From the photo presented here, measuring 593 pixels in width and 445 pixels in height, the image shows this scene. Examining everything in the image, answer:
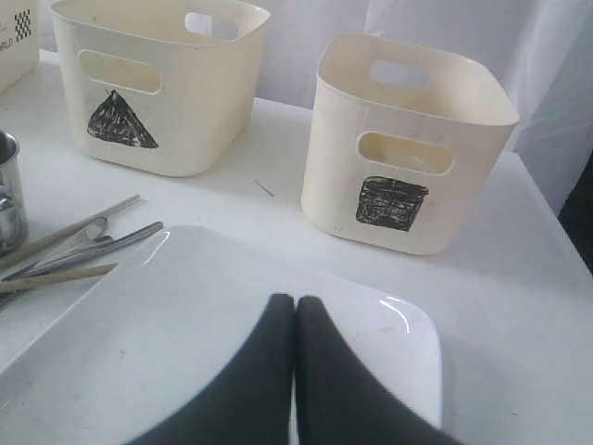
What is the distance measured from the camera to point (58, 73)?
69.0cm

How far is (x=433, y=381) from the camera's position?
1.045ft

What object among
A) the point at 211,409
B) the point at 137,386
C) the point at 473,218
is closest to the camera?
the point at 211,409

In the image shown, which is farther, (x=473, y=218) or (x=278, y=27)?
(x=278, y=27)

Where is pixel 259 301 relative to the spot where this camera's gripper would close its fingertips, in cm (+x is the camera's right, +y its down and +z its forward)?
(-2.8, 4.7, 25.0)

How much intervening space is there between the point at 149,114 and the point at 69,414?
0.934 feet

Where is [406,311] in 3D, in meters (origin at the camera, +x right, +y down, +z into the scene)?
(0.090, 0.086, 0.371)

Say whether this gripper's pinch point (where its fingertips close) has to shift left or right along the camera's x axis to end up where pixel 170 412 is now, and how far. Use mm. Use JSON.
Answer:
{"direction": "left", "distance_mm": 73}

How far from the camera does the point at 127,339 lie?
0.325 m

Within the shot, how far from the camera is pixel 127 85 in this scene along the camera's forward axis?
0.534m

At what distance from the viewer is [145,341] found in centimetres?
32.6

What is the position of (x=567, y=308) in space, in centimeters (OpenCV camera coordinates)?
(25.1, 9.6, 42.6)

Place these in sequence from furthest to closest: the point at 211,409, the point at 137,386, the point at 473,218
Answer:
the point at 473,218 → the point at 137,386 → the point at 211,409

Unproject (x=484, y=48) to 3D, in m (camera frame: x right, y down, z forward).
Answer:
(0.276, -0.228, 0.675)

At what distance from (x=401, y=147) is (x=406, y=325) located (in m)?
0.256

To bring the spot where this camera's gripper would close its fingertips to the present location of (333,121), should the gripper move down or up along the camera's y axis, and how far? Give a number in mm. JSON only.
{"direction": "up", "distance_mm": 103}

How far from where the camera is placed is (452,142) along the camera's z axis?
0.374 metres

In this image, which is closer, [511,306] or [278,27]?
[511,306]

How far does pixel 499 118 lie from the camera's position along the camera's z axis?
419 mm

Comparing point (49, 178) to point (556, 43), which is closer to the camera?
point (49, 178)

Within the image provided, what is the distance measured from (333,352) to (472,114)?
47.8cm

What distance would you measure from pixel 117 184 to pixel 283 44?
1.217ft

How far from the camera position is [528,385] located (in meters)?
0.347

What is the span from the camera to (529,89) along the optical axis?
2.243ft

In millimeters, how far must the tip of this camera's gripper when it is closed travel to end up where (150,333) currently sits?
245

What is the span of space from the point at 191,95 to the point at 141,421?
0.293 metres

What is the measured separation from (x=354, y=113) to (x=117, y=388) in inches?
10.45
